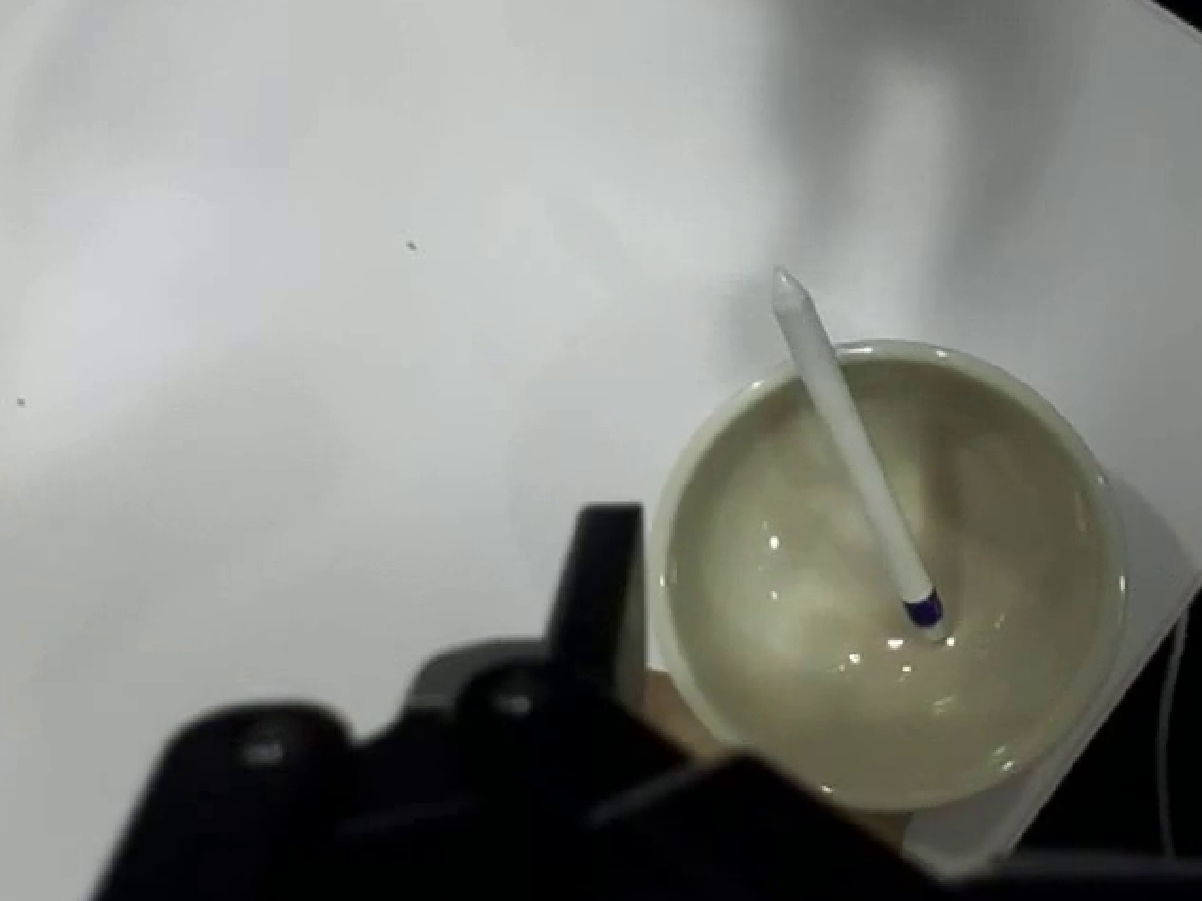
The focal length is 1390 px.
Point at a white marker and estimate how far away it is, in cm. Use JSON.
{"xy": [857, 452], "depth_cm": 40.2}
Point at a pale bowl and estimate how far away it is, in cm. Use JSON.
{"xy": [745, 620], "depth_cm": 42.8}
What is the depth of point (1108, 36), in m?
0.424
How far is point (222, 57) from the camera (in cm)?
44.1
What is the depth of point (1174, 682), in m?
1.177
